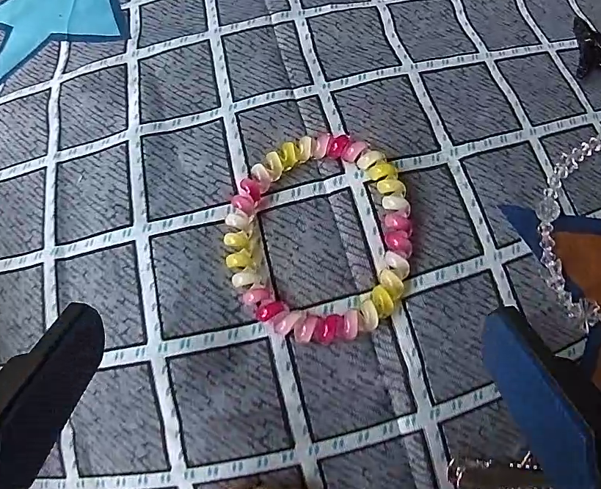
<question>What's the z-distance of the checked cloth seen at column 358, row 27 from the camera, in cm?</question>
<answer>18.6 cm</answer>
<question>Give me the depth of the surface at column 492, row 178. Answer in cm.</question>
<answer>15.9 cm</answer>
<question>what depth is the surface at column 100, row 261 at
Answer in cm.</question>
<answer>15.2 cm</answer>
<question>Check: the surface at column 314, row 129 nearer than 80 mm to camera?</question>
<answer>nope</answer>
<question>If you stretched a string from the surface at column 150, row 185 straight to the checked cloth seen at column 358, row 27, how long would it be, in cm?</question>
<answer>11.5 cm</answer>
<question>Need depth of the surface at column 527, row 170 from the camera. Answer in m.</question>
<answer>0.160 m</answer>
